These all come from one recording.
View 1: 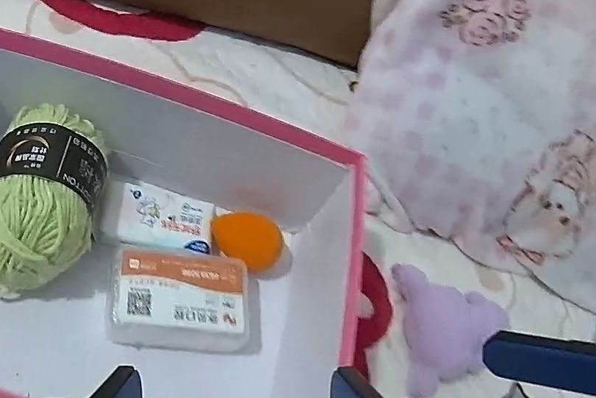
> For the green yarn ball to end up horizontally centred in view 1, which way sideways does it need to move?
right
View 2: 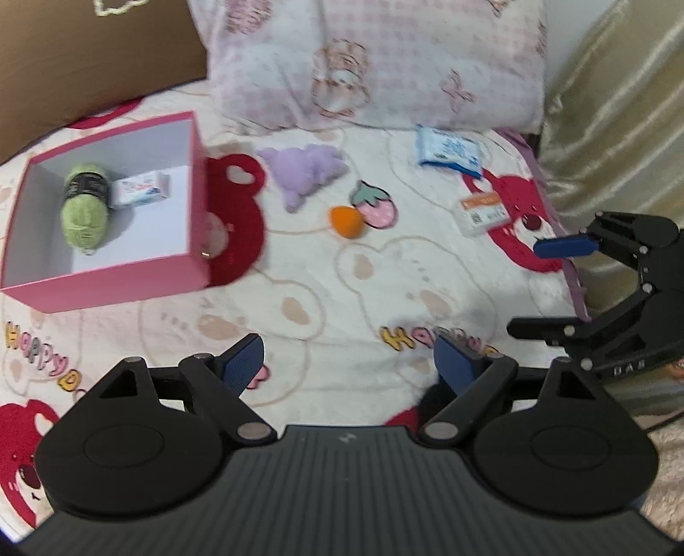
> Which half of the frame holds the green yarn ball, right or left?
left
